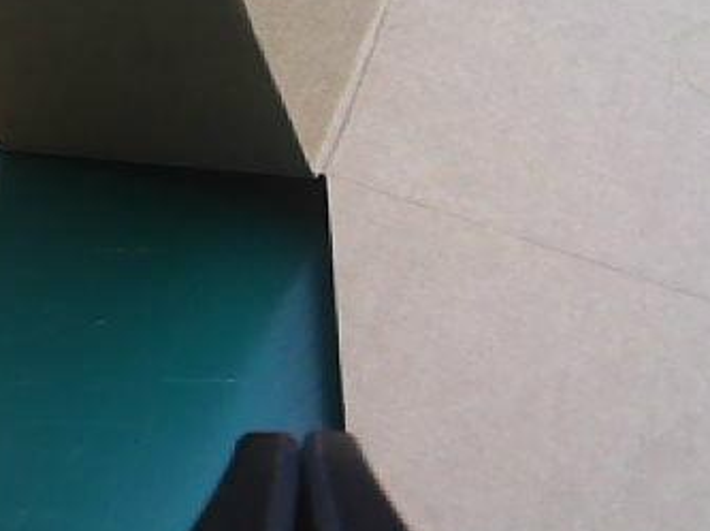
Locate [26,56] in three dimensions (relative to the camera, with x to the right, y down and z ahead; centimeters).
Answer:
(-8.1, -5.1, 25.4)

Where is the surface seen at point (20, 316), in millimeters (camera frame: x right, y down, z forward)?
(-85, 13, 264)

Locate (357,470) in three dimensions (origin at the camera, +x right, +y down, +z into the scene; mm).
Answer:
(0, 21, 108)

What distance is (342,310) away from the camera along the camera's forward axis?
0.906 ft

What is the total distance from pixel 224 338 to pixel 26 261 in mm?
59

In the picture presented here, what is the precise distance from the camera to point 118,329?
0.264 metres

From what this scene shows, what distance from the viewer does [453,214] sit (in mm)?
306

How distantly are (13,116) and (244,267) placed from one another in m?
0.076

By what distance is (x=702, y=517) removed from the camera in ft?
0.816

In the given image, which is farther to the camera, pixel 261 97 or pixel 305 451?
pixel 261 97

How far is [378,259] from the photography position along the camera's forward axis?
29.0cm

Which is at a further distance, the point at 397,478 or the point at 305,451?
the point at 397,478

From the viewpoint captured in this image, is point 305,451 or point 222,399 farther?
point 222,399

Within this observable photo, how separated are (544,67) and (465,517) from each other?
0.174 metres

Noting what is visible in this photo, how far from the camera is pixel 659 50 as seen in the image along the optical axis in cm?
37.0

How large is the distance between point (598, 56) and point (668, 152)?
0.049 m

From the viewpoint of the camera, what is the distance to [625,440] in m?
0.261

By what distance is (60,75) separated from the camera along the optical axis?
0.851 ft

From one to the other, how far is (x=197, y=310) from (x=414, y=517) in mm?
77

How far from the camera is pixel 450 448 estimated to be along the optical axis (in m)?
0.252

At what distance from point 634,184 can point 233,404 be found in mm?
145
